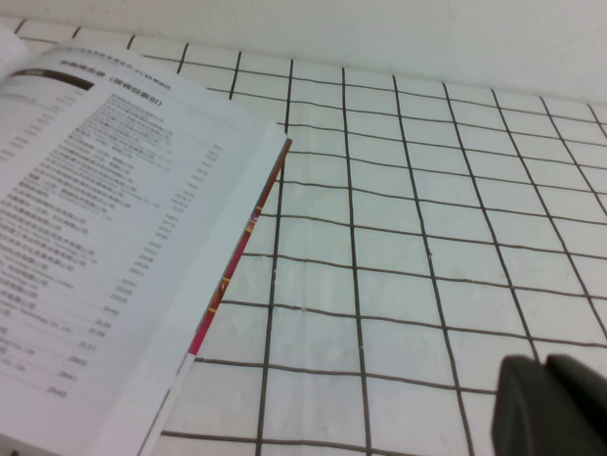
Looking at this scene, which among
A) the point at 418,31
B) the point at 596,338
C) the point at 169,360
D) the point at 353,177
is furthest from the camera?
the point at 418,31

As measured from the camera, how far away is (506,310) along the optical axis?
344 millimetres

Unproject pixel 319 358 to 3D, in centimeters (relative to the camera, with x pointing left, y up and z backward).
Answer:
(-0.8, -6.5, -29.4)

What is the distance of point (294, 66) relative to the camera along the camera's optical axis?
55.3cm

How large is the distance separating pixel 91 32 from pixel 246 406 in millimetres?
412

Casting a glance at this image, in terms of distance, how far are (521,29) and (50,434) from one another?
0.503 meters

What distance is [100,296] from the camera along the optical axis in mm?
282

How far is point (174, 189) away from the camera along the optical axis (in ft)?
1.181

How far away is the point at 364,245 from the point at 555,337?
0.121 meters

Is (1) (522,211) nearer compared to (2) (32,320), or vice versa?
(2) (32,320)

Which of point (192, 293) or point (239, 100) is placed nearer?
point (192, 293)

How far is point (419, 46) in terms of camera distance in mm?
556

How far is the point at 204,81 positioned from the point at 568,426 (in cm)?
46.0

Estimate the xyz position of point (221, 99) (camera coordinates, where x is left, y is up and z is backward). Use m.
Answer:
(0.064, 0.100, -0.466)

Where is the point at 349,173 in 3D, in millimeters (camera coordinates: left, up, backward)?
(-33, 39, -429)

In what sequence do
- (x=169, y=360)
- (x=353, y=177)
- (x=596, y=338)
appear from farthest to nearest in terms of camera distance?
(x=353, y=177) > (x=596, y=338) > (x=169, y=360)

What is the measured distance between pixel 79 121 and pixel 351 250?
0.200 metres

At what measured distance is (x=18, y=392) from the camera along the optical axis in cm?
23.6

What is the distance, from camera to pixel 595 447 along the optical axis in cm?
8.2

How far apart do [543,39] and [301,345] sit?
40.7 centimetres

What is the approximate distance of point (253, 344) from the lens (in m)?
0.294

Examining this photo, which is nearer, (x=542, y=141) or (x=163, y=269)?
(x=163, y=269)

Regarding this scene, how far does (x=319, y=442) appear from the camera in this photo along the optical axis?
259mm
